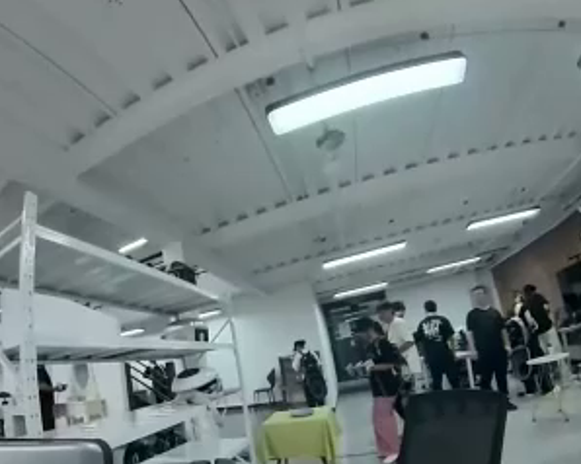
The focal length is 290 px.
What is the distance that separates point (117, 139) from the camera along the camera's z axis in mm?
1718

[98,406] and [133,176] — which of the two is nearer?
[133,176]

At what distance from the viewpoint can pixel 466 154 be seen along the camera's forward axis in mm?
3298

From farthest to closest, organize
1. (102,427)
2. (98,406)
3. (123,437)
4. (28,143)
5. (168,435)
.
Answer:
(98,406)
(168,435)
(28,143)
(102,427)
(123,437)

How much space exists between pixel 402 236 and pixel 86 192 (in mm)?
4856

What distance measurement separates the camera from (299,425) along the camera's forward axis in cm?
228.2

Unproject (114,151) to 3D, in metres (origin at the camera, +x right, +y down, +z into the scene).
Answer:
(-1.095, -0.585, 1.730)

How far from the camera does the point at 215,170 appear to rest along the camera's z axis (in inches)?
103.87

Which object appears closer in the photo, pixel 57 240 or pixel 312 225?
pixel 57 240

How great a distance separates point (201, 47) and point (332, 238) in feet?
11.665

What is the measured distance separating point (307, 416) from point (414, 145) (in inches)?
110.79

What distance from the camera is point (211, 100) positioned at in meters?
1.965

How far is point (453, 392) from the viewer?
1084 mm

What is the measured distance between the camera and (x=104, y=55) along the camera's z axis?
4.551ft

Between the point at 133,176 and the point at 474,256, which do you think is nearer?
the point at 133,176

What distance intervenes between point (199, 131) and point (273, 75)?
66.9 centimetres

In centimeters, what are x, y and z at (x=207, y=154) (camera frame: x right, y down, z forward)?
(-65.3, -65.4, 242.0)

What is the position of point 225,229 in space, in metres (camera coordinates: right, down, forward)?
(-0.776, -0.052, 3.558)

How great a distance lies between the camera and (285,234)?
424.2cm

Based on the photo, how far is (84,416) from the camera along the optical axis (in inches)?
117.02

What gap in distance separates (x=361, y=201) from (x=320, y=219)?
0.710m

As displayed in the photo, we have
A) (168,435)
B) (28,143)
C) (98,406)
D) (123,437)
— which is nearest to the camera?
(123,437)

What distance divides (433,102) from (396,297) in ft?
15.631
